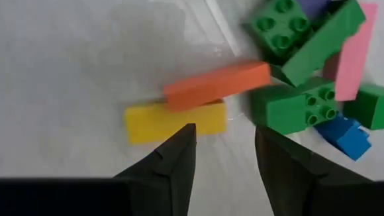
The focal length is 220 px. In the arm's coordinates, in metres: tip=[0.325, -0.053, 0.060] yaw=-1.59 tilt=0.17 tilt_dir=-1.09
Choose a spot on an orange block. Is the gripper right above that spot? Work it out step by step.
Orange block: at (216, 83)
Spot straight below the gripper: (211, 103)
Error right in the image ≈ 0.003 m
Error up in the image ≈ 0.017 m
Image right, in the arm's axes = (cos(yaw), sin(yaw)) = (cos(-1.59), sin(-1.59)) = (-0.019, -1.000)
Image up, in the arm's axes = (-sin(yaw), cos(yaw)) = (1.000, -0.019)
Move = error right × image right + error up × image up = 0.003 × (-0.019, -1.000) + 0.017 × (1.000, -0.019) = (0.017, -0.003) m
New position = tip + move = (0.325, -0.053) + (0.017, -0.003) = (0.342, -0.056) m
Length of the move = √(0.017² + (-0.003)²) = 0.017 m
Lined up (within 0.02 m)? 0.017 < 0.02, so yes
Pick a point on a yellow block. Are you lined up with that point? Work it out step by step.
Yellow block: at (175, 121)
Spot straight below the gripper: (211, 103)
Error right in the image ≈ -0.026 m
Error up in the image ≈ -0.012 m
Image right, in the arm's axes = (cos(yaw), sin(yaw)) = (cos(-1.59), sin(-1.59)) = (-0.019, -1.000)
Image up, in the arm's axes = (-sin(yaw), cos(yaw)) = (1.000, -0.019)
Move = error right × image right + error up × image up = -0.026 × (-0.019, -1.000) + (-0.012) × (1.000, -0.019) = (-0.012, 0.026) m
New position = tip + move = (0.325, -0.053) + (-0.012, 0.026) = (0.313, -0.027) m
Length of the move = √((-0.012)² + 0.026²) = 0.029 m
Lined up (within 0.02 m)? 0.029 ≥ 0.02, so no
